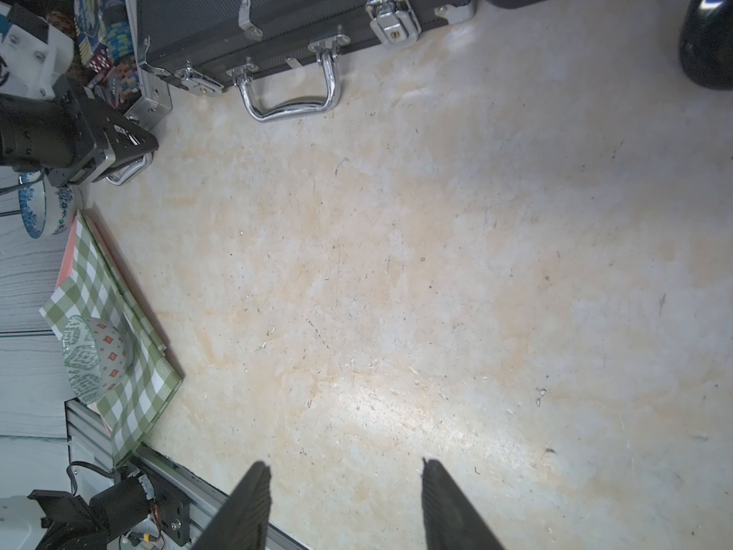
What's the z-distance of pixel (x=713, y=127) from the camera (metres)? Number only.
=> 0.164
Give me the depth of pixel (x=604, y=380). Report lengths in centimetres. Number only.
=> 19.0
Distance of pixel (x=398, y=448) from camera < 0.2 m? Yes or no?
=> no
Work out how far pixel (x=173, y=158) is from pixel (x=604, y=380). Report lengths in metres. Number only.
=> 0.466
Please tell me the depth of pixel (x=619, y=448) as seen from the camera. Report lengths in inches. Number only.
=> 7.4
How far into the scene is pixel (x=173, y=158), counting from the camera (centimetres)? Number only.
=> 37.3
